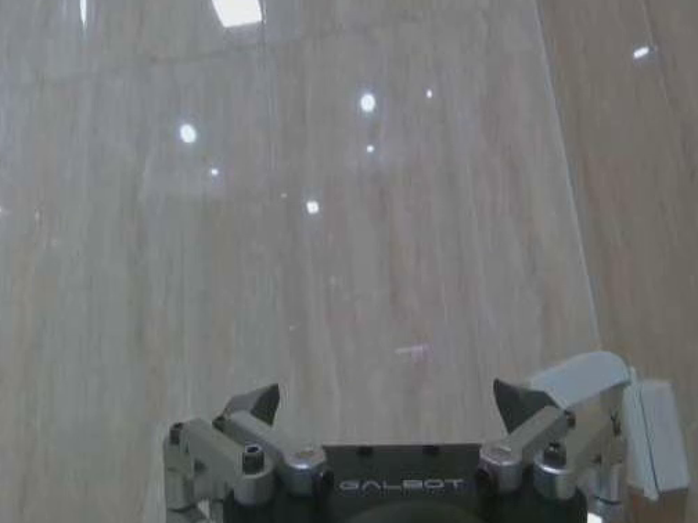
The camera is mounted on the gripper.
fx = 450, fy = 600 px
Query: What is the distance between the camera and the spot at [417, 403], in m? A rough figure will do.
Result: 0.60 metres
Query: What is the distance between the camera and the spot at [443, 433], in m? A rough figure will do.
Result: 0.59 metres
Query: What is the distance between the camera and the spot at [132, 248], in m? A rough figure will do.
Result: 0.74 metres
